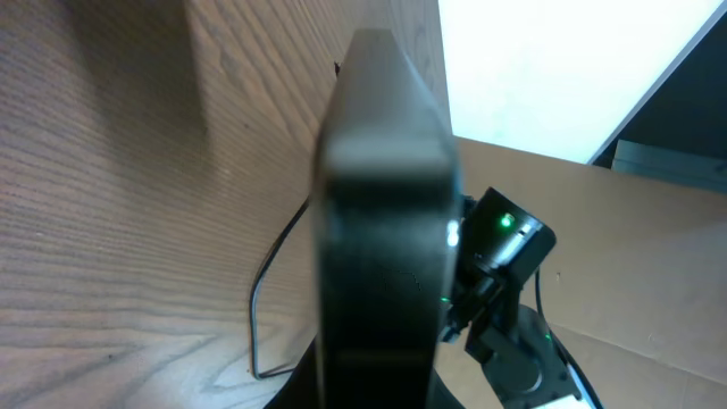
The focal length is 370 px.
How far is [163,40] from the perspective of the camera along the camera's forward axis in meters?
0.190

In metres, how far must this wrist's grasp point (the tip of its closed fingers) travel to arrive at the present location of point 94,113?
0.166

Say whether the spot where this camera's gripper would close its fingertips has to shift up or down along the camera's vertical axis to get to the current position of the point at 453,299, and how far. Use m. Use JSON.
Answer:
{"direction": "down", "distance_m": 0.044}

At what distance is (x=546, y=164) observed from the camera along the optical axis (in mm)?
975

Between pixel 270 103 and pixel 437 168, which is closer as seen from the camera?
pixel 437 168

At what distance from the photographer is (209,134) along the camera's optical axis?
0.784 feet

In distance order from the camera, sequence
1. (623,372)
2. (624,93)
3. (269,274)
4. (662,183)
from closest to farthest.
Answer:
(269,274) → (624,93) → (623,372) → (662,183)

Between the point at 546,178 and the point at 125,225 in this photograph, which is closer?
the point at 125,225

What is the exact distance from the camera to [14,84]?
5.58 inches

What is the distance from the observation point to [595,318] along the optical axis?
855mm

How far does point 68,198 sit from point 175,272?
0.091 metres

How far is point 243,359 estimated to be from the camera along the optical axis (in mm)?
365

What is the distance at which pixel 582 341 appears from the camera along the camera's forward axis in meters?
0.852

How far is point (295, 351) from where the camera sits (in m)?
0.485

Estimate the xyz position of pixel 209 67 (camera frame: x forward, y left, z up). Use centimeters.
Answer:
(22.4, 9.6, 8.4)

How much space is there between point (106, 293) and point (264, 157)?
0.473 ft

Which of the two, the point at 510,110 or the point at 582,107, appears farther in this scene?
the point at 510,110

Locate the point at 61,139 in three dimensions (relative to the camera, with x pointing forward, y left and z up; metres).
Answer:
(0.161, 0.135, 0.029)

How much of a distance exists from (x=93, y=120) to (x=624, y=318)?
102.7 cm

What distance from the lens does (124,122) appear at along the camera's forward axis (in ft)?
0.607

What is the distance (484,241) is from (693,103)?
27.53 inches

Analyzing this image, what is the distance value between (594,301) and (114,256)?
3.178 feet

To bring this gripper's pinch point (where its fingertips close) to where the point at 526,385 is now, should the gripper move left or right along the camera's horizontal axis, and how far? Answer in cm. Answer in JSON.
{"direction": "right", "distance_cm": 12.0}

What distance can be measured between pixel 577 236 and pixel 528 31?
0.539 metres

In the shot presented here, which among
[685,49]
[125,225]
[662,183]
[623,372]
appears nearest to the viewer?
[125,225]

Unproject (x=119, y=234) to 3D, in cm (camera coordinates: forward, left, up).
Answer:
(20.1, 13.5, -1.6)

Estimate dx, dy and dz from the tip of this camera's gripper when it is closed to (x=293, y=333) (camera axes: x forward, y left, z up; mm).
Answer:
(364, 90, -126)
